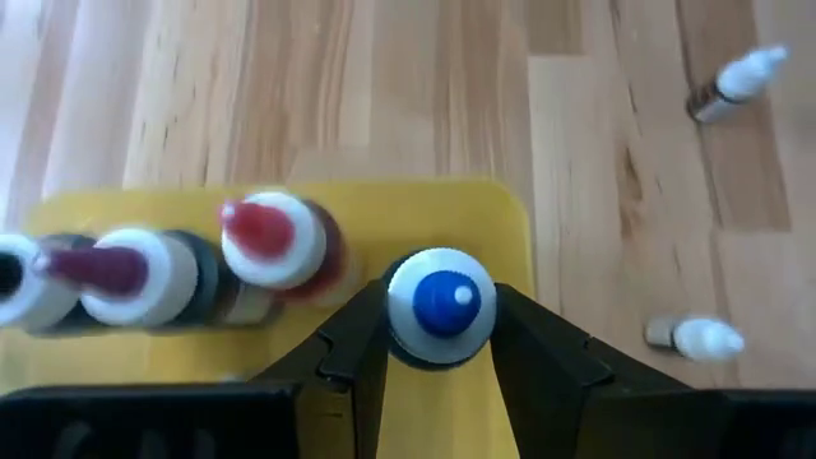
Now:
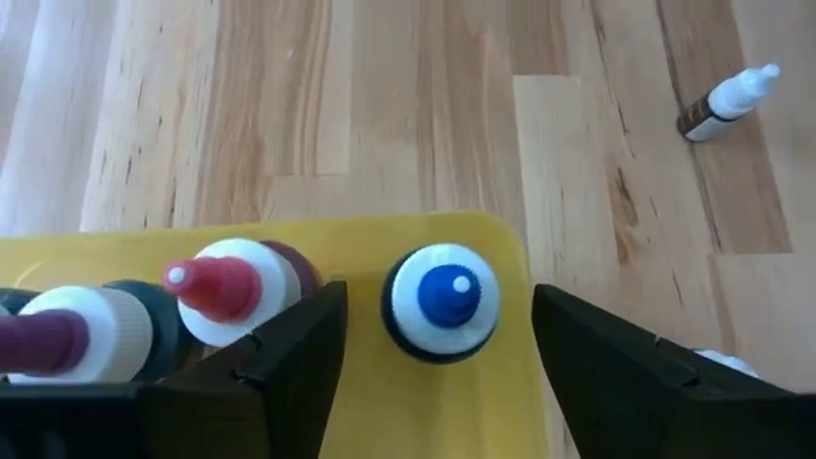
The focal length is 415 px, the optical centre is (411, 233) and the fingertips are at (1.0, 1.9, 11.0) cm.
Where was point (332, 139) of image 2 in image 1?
[353, 112]
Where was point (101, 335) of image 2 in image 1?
[159, 272]
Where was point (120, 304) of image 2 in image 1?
[173, 247]
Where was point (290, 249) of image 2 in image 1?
[318, 207]
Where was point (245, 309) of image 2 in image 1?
[281, 252]
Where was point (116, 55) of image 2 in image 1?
[153, 32]
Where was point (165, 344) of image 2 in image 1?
[207, 285]
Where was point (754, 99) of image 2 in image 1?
[762, 82]
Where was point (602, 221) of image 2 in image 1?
[607, 197]
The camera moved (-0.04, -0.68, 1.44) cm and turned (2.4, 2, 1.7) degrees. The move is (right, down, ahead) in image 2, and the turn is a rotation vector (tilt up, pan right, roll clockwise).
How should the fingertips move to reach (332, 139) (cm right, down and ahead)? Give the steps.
In image 1: (353, 112)
Lens distortion: small
Without the rotation = (353, 112) rotated by (-2.4, -2, -1.7) degrees = (336, 132)
Parallax in y = 132 − 139 = -7 px, too small to triangulate
Depth by eye ≈ 21.5 cm
Right of the camera = (x − centre x) × depth ÷ focal length = (332 − 411) × 21.5 ÷ 415 = -4.1 cm
Down from the camera = (y − centre y) × depth ÷ focal length = (139 − 233) × 21.5 ÷ 415 = -4.9 cm
Offset = (right, down, depth) − fingertips = (-4.1, -4.9, 21.5) − (1.0, 1.9, 11.0) = (-5.1, -6.8, 10.5) cm
Between the fingers? no
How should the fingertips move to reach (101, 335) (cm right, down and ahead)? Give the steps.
In image 1: (159, 272)
Lens distortion: small
Without the rotation = (159, 272) rotated by (-2.4, -2, -1.7) degrees = (139, 299)
Parallax in x = 139 − 101 = 38 px
Pixels from centre = 139 − 411 = -272 px
Depth = (focal length × move right − pixels from centre × move ahead) ÷ parallax = (415 × (-0.04) − (-272) × 1.44) ÷ 38 = (-16.6 − (-391.68)) ÷ 38 = 375.08 ÷ 38 = 9.9 cm
Right of the camera = (x − centre x) × depth ÷ focal length = (101 − 411) × 9.9 ÷ 415 = -7.4 cm
Down from the camera = (y − centre y) × depth ÷ focal length = (335 − 233) × 9.9 ÷ 415 = 2.4 cm
Offset = (right, down, depth) − fingertips = (-7.4, 2.4, 9.9) − (1.0, 1.9, 11.0) = (-8.4, 0.5, -1.1) cm
Between the fingers? no
